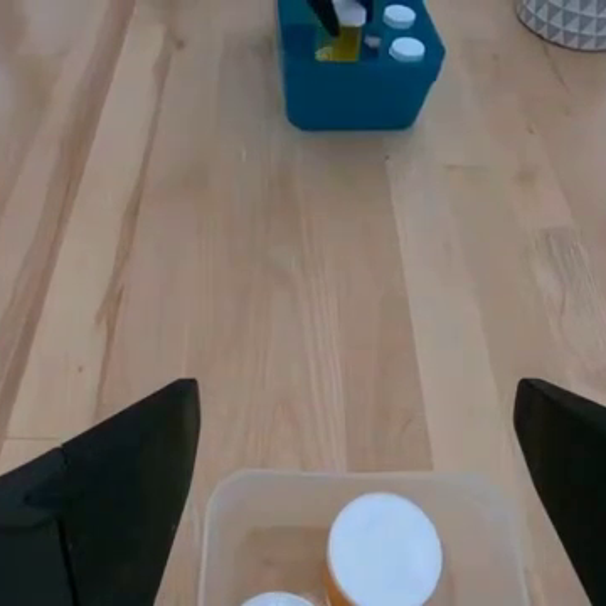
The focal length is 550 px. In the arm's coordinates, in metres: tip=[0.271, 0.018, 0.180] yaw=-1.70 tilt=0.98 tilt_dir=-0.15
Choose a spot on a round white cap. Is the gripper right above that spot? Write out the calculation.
Round white cap: pixel (386, 554)
Going straight down, the gripper lands at: (311, 572)
Error right in the picture ~ 0.026 m
Error up in the picture ~ -0.005 m, ignoring height (the point only appears above the landing spot because of the viewpoint)
Picture right, in the arm's axes = (cos(yaw), sin(yaw)) = (cos(-1.70), sin(-1.70)) = (-0.129, -0.992)
Picture up, in the arm's axes = (-sin(yaw), cos(yaw)) = (0.992, -0.129)
Move = error right * picture right + error up * picture up = 0.026 * (-0.129, -0.992) + (-0.005) * (0.992, -0.129) = (-0.008, -0.025) m
Goal = tip + move = (0.271, 0.018) + (-0.008, -0.025) = (0.263, -0.007) m
Distance to move = sqrt((-0.008)**2 + (-0.025)**2) = 0.026 m
Lined up (within 0.02 m)? 0.026 >= 0.02, so no
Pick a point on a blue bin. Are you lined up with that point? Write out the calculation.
Blue bin: pixel (362, 95)
Going straight down, the gripper lands at: (311, 572)
Error right in the picture ~ 0.039 m
Error up in the picture ~ 0.332 m
Picture right, in the arm's axes = (cos(yaw), sin(yaw)) = (cos(-1.70), sin(-1.70)) = (-0.129, -0.992)
Picture up, in the arm's axes = (-sin(yaw), cos(yaw)) = (0.992, -0.129)
Move = error right * picture right + error up * picture up = 0.039 * (-0.129, -0.992) + 0.332 * (0.992, -0.129) = (0.324, -0.082) m
Goal = tip + move = (0.271, 0.018) + (0.324, -0.082) = (0.595, -0.064) m
Distance to move = sqrt(0.324**2 + (-0.082)**2) = 0.334 m
Lined up (within 0.02 m)? 0.334 >= 0.02, so no
